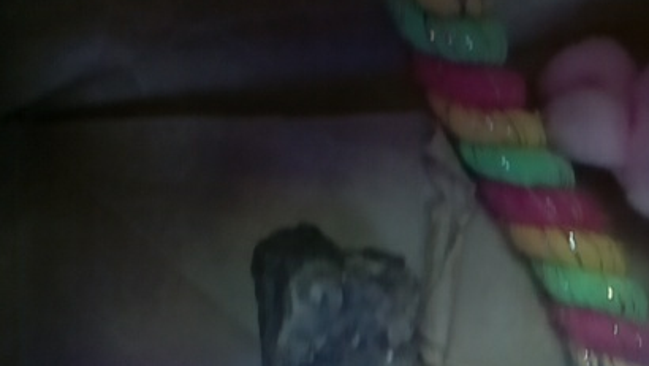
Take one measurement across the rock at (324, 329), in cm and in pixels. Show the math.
Real size ≈ 2.6 cm
Endpoints: (259, 332), (416, 325)
Apparent size = √((416 − 259)² + (332 − 325)²) = 157 px
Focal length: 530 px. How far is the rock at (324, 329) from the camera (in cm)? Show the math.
Distance = focal length × real size ÷ apparent size = 530 × 2.6 ÷ 157 = 8.8 cm
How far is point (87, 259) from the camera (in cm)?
10.7
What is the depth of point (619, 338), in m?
0.102
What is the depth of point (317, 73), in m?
0.107
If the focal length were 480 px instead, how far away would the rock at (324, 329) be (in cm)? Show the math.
Distance = focal length × real size ÷ apparent size = 480 × 2.6 ÷ 157 = 7.9 cm
